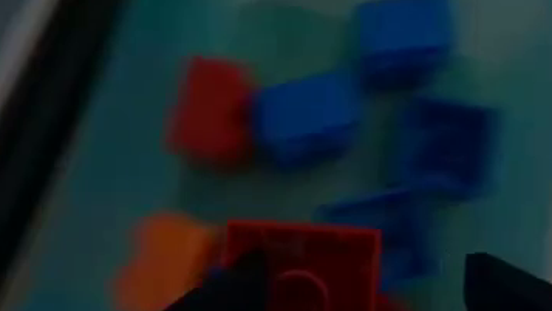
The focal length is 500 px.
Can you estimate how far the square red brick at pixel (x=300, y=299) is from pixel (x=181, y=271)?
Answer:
2.4 inches
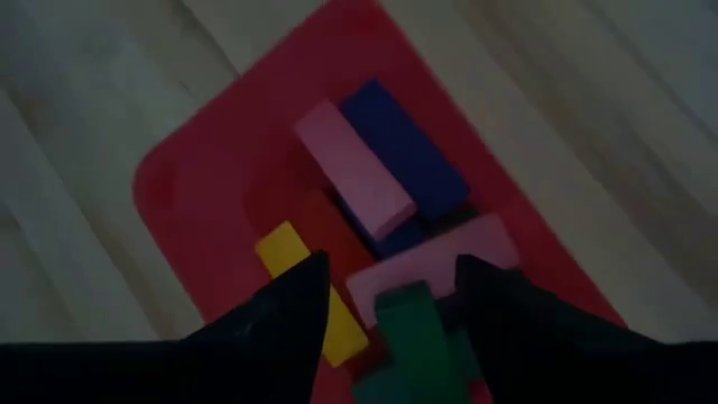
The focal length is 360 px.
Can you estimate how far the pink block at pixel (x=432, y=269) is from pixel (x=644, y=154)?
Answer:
4.6 inches
